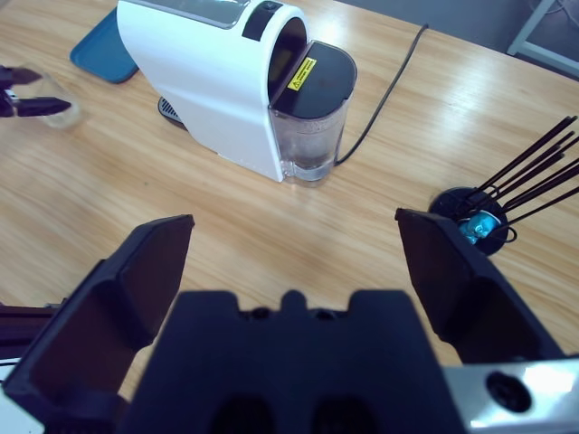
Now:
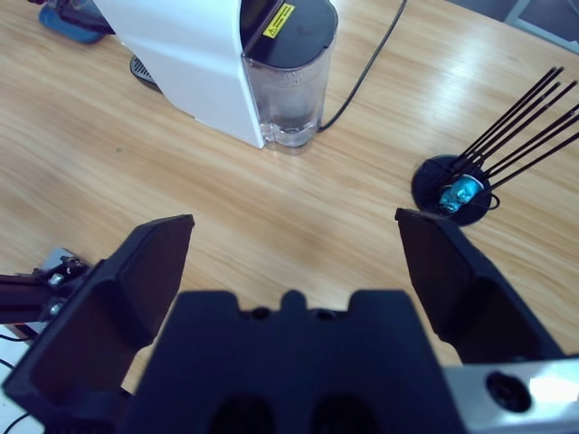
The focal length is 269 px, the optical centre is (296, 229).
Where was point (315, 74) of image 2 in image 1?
[335, 122]
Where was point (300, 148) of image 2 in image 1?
[318, 182]
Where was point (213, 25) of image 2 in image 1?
[242, 81]
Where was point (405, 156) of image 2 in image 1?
[420, 188]
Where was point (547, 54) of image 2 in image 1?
[559, 86]
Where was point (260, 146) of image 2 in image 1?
[279, 179]
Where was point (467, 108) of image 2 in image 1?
[481, 141]
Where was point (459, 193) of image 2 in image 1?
[476, 228]
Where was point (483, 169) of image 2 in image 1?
[501, 204]
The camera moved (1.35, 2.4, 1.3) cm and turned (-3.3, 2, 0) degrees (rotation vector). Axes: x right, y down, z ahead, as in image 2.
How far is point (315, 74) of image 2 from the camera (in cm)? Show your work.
Match in image 1: (335, 122)
Lens distortion: small
With the camera's turn undone = (335, 122) rotated by (3.3, -2, 0) degrees = (326, 104)
Disparity in y = 104 − 74 = 30 px
Pixels from centre = 104 − 229 = -125 px
Depth = (focal length × move down − pixels from centre × move ahead) / disparity = (269 × 2.4 − (-125) × 1.3) / 30 = (645.6 − (-162.5)) / 30 = 808.1 / 30 = 26.9 cm
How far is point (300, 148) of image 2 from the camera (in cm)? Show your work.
Match in image 1: (318, 182)
Lens distortion: small
With the camera's turn undone = (318, 182) rotated by (3.3, -2, 0) degrees = (309, 166)
Disparity in y = 166 − 148 = 18 px
Pixels from centre = 166 − 229 = -63 px
Depth = (focal length × move down − pixels from centre × move ahead) / disparity = (269 × 2.4 − (-63) × 1.3) / 18 = (645.6 − (-81.9)) / 18 = 727.5 / 18 = 40.4 cm
